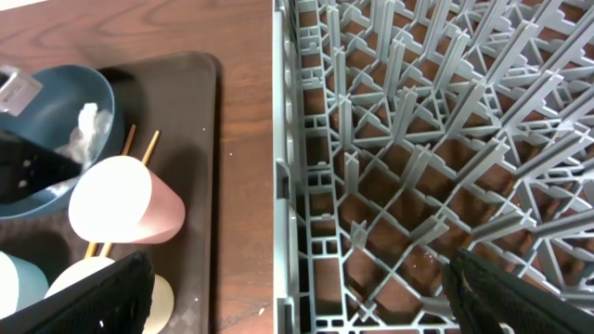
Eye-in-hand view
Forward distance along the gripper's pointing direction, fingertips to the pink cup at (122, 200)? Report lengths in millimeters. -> 146 millimeters
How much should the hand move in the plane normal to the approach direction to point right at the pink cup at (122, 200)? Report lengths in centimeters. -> 14.7 centimeters to the left and 6.2 centimeters down
